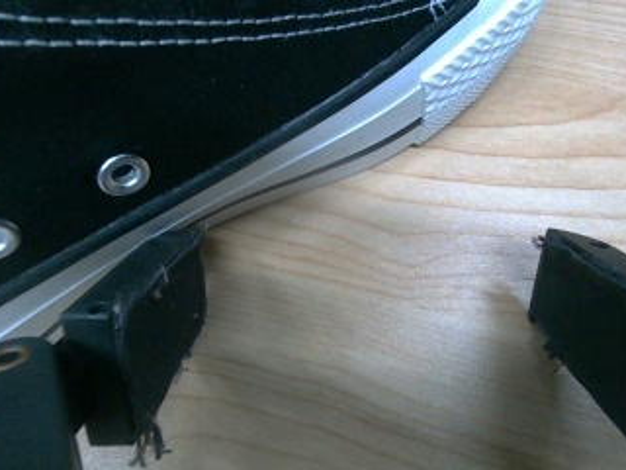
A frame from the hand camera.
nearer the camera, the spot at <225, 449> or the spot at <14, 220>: The spot at <14, 220>
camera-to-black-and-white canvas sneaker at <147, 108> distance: 2.8 in
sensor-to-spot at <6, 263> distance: 3.0 in
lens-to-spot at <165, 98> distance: 2.9 in
